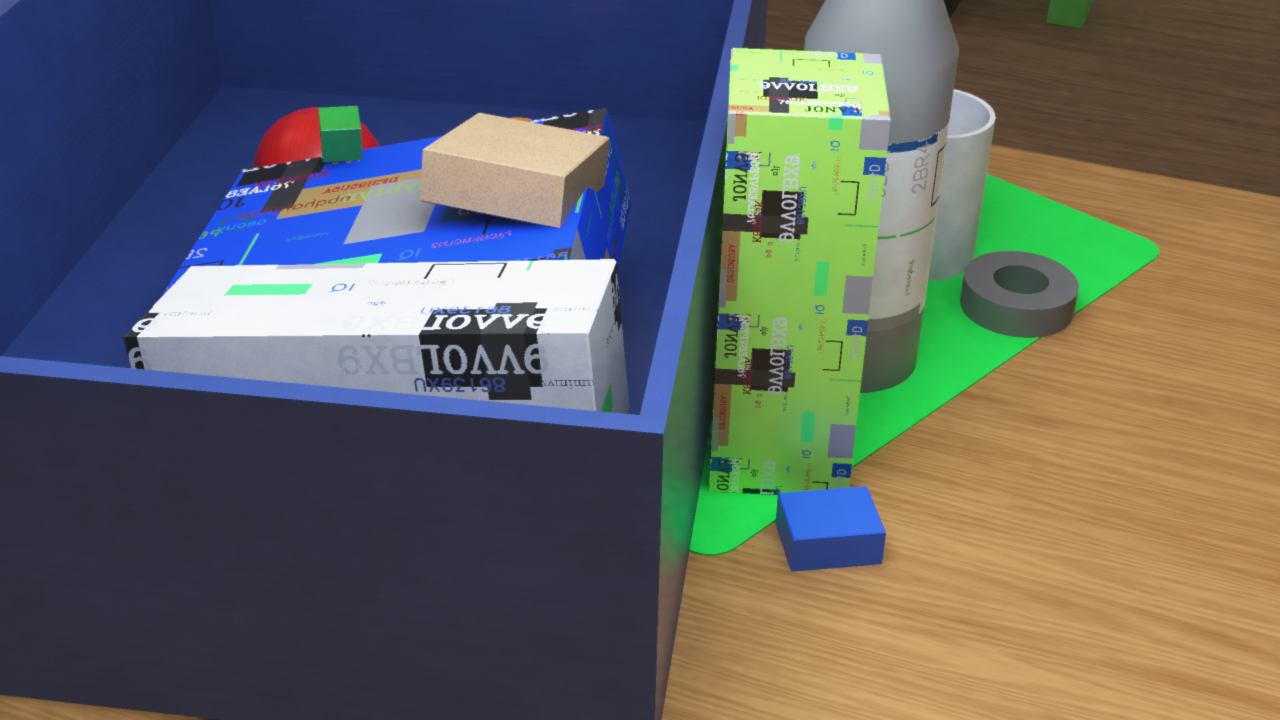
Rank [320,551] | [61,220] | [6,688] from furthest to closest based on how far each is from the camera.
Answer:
[61,220] → [6,688] → [320,551]

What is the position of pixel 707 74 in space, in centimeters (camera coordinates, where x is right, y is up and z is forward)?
(4.7, 19.7, 113.0)

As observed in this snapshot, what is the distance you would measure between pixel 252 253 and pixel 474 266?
17.5 centimetres

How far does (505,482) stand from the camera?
0.590 meters

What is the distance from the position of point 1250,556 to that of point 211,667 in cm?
48.1

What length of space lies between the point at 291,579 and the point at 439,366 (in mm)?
100

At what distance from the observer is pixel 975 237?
98.7cm

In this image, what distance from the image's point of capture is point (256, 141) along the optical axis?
111.4 cm

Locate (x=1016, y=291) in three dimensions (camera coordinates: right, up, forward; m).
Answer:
(0.224, 0.041, 0.972)

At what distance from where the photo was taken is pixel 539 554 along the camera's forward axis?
607 mm

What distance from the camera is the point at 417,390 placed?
65.1cm

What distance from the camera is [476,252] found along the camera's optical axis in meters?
0.766

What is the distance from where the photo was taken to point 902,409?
34.37 inches

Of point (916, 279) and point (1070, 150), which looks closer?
point (916, 279)

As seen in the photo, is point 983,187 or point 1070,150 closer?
point 983,187

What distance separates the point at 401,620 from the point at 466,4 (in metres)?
0.600

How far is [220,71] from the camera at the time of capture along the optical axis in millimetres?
1179
